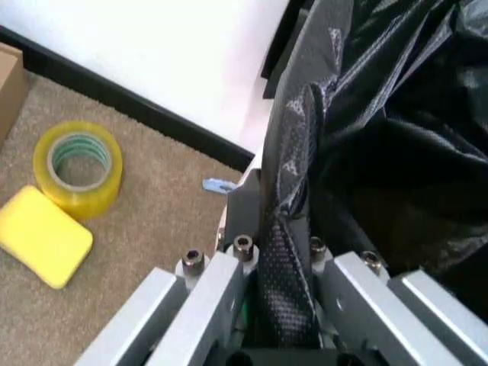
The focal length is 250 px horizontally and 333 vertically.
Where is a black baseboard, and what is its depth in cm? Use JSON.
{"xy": [41, 61], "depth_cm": 44.0}
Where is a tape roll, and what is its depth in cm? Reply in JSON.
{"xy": [70, 139], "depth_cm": 40.6}
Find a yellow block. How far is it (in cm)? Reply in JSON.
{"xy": [40, 234], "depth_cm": 34.2}
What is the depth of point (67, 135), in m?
0.403
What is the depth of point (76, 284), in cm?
36.5
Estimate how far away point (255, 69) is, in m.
0.437
